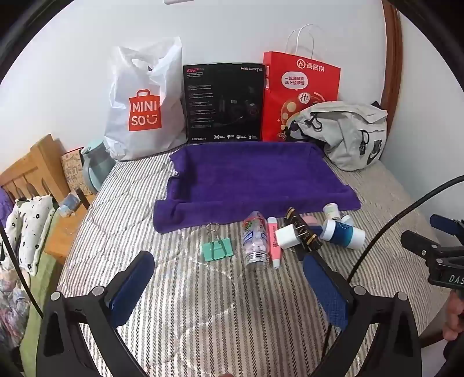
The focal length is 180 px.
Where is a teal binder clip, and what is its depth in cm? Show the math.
Location: (218, 249)
Opposite edges: (203, 244), (228, 238)
Size in the image = √((228 - 203)² + (244 - 238)²) = 26 px
Actual size ≈ 3.7 cm
Distance from the camera = focal length × actual size / size in the image = 180 × 3.7 / 26 = 25.6 cm
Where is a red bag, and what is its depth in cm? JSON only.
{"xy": [298, 83], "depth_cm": 36.2}
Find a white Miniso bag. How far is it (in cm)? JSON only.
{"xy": [145, 123], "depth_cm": 37.0}
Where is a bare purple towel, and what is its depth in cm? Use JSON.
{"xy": [221, 182], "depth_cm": 36.1}
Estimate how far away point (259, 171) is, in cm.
38.9
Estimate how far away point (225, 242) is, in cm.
25.1
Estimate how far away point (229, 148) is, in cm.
42.1
